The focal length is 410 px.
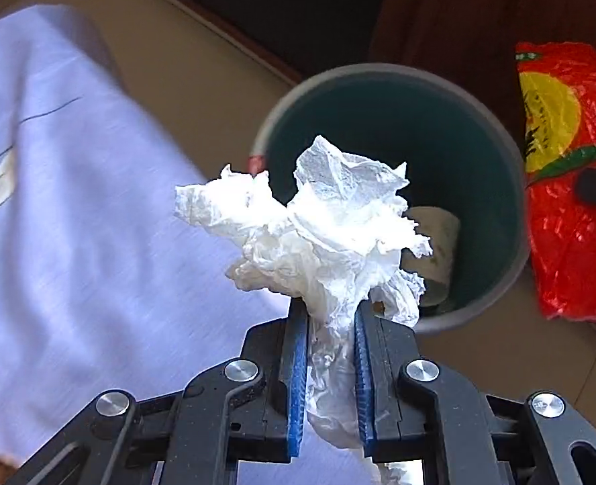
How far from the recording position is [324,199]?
0.111 meters

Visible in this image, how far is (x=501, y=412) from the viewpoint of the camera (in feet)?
0.235

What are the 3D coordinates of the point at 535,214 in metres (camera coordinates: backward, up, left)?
(-0.206, 0.013, -0.134)

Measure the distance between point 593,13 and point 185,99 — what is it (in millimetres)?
748

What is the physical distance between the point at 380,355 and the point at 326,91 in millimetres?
299

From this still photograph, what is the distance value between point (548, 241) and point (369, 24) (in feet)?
1.468

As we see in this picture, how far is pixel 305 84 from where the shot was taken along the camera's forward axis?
32.9 cm

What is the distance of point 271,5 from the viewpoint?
2.085ft

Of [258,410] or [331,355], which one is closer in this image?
[258,410]

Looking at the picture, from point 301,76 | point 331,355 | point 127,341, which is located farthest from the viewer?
point 301,76

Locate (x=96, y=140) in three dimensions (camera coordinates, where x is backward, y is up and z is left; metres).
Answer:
(-0.229, 0.060, 0.126)

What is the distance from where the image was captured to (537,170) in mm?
207

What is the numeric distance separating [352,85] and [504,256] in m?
0.198

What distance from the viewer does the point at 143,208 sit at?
217 mm

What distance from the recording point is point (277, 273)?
10.8 centimetres

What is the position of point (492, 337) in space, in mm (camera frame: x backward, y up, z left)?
(-659, -176, -337)

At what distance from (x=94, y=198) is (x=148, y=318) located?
76 mm

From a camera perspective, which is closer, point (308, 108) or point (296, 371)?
point (296, 371)

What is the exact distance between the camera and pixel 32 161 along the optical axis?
218 mm

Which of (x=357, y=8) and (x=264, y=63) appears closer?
(x=357, y=8)

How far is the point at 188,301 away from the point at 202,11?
2.650 feet

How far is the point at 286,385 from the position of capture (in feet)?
0.261

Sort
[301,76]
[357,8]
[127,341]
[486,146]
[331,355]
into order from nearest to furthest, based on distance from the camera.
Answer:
[331,355]
[127,341]
[486,146]
[357,8]
[301,76]
